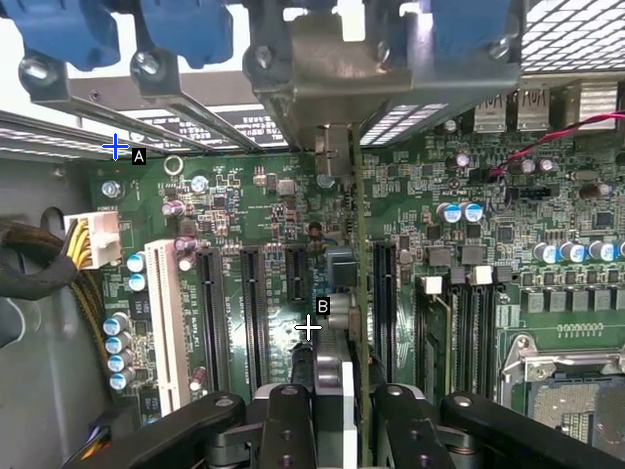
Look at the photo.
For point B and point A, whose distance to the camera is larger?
point B
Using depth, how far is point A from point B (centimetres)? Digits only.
11.4
